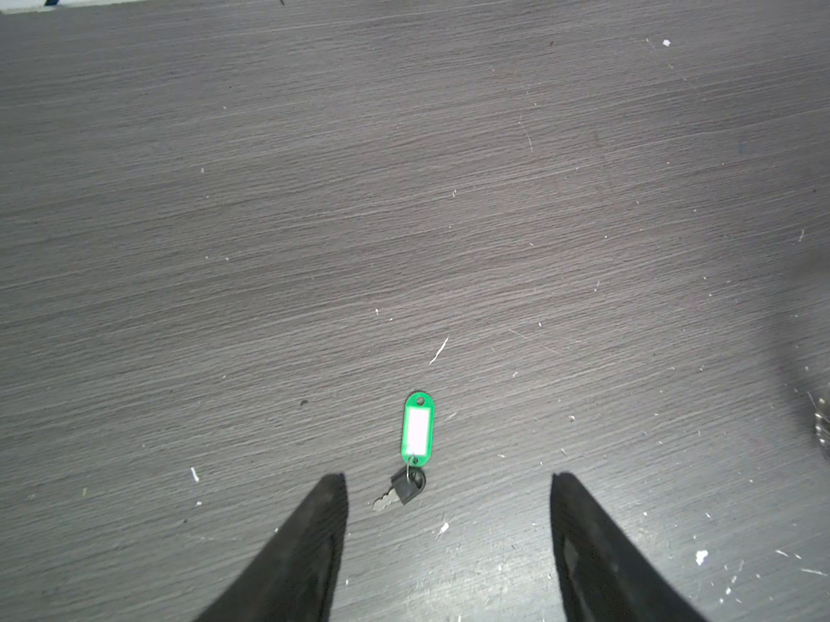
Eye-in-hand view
I need to center on the key at (409, 478). Shift left or right?
A: right B: left
B

how far is the green tag at (419, 407) in front of gripper along the direction its pointing
A: 13 cm B: 23 cm
A

how far do I still have to push forward to be even with the key at (409, 478)
A: 19 cm B: 11 cm C: 32 cm D: 56 cm
B

hmm, the green tag at (419, 407)... left of my hand or right?
A: left B: right
A

